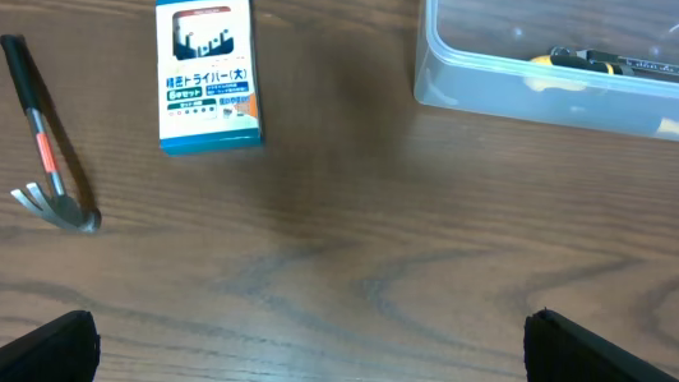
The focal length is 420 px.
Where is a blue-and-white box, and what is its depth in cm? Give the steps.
Position in the image: (207, 61)
Opposite edges: (158, 75), (255, 67)
Size in the image = sqrt((255 - 158)**2 + (75 - 67)**2) = 97 px
Actual size ~ 7.7 cm
Distance = focal length * actual size / size in the image = 420 * 7.7 / 97 = 33.3 cm
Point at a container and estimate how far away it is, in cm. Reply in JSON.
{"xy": [513, 4], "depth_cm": 36.4}
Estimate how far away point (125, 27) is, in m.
0.358
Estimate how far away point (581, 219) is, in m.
0.321
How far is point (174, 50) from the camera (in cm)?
33.1
